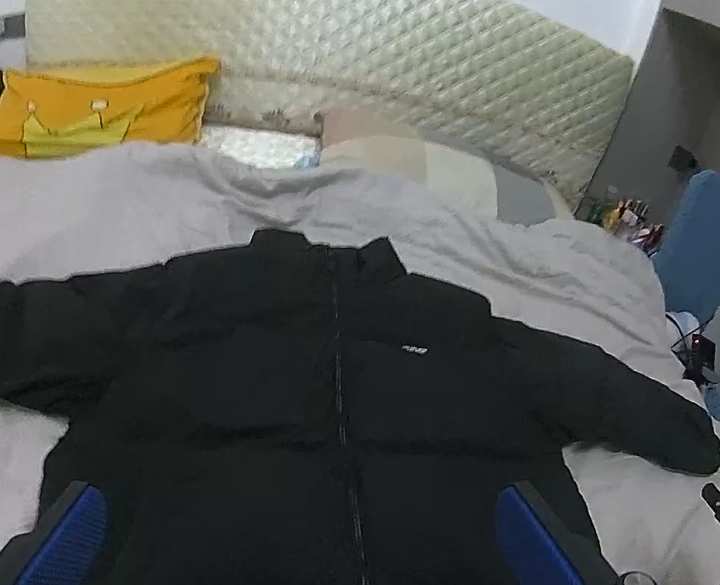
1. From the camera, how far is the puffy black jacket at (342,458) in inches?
The camera is 16.4 in from the puffy black jacket at (342,458).
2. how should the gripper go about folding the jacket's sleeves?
Pinch each sleeve near the cuff, lift it gently and fold it inward across the body.
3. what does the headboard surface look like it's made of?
It looks like shiny, quilted padded upholstery.
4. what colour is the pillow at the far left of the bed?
It's orange-yellow, with a lighter yellow crown shape on it.
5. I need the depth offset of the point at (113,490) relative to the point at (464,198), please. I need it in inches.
-24.6 in, approximately.
